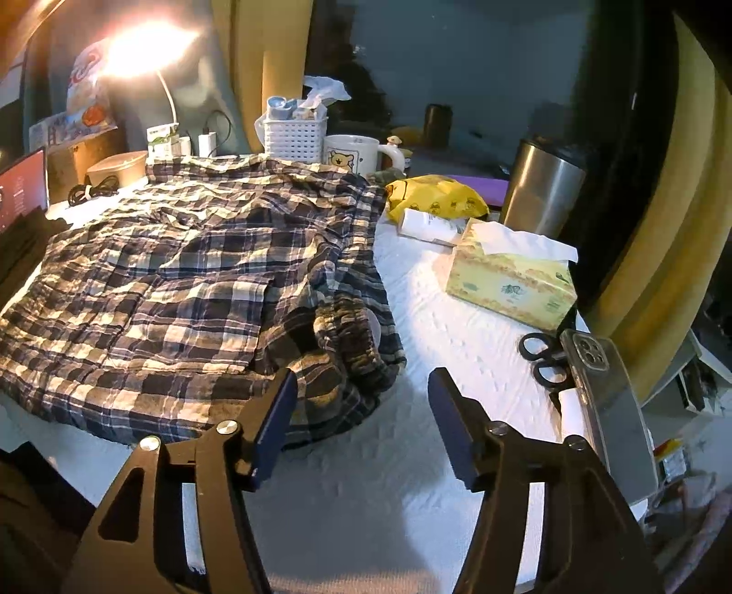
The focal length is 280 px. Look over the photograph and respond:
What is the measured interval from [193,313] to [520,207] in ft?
1.11

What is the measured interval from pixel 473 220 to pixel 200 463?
308 millimetres

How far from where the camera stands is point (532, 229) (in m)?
0.27

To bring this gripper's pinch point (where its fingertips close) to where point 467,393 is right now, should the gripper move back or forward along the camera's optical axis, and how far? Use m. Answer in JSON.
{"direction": "forward", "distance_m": 0.050}

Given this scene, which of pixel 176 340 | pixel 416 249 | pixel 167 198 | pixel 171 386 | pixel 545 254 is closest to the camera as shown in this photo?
pixel 171 386

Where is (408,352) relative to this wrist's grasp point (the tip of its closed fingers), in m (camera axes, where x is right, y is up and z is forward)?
(0.033, -0.004, 0.075)

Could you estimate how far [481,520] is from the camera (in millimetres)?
45

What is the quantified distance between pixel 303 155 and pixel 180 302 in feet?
1.09

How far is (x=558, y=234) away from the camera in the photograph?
10.48 inches

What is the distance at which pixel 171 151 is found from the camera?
0.43 metres

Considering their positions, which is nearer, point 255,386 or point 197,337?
point 255,386

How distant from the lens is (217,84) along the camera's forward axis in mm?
361

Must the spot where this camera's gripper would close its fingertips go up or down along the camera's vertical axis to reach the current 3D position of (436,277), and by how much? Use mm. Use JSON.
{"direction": "up", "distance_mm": 57}

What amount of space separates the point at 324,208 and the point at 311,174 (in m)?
0.08

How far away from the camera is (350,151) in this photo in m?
0.41

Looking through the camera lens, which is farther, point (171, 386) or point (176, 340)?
point (176, 340)

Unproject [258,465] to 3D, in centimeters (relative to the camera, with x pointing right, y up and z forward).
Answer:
(-2.9, -4.7, 6.5)

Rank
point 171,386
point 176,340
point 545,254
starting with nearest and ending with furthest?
1. point 171,386
2. point 176,340
3. point 545,254

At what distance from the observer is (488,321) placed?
0.24 metres

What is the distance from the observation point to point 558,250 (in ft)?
0.73

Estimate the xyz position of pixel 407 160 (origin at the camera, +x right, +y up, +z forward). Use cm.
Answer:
(8.3, 25.0, 46.3)

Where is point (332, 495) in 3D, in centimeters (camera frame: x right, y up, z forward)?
(-1.5, -10.5, 12.2)

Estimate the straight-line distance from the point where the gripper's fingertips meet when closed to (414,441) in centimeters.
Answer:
6.2

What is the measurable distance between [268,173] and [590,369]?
46.4 centimetres

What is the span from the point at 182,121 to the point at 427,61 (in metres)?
0.61

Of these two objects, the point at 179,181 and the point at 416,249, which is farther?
the point at 179,181

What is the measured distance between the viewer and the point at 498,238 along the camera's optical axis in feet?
0.75
